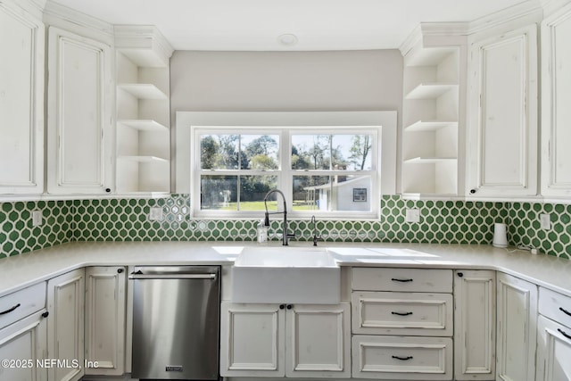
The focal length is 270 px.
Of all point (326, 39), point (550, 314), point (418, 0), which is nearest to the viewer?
point (550, 314)

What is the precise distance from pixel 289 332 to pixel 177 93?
6.94 ft

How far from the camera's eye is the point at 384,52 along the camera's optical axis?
2.36 m

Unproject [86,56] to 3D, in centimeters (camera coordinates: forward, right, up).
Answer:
(193, -140, 94)

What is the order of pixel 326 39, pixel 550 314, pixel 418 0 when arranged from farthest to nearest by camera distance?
pixel 326 39, pixel 418 0, pixel 550 314

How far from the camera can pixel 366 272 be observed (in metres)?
1.79

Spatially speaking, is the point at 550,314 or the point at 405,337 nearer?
the point at 550,314

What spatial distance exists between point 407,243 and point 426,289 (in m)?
0.65

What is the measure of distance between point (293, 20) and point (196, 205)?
5.56 ft

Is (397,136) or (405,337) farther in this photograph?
(397,136)

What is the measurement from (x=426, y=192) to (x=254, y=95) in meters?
1.73

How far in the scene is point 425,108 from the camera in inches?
93.1

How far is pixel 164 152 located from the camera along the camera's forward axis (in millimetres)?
2400

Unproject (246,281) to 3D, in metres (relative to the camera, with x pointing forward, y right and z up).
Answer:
(1.74, -0.25, -0.58)

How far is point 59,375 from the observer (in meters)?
1.62

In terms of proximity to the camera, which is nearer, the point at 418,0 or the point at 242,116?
the point at 418,0

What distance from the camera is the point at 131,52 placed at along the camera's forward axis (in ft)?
6.89

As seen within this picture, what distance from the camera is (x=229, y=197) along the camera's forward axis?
2.51m

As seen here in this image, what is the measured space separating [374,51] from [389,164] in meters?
0.99

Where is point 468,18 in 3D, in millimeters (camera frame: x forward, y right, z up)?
(1949, 1306, 1227)

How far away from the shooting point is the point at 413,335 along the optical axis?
5.81 feet

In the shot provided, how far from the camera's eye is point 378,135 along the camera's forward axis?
2.43 meters

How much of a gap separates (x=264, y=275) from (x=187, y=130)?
4.71 ft
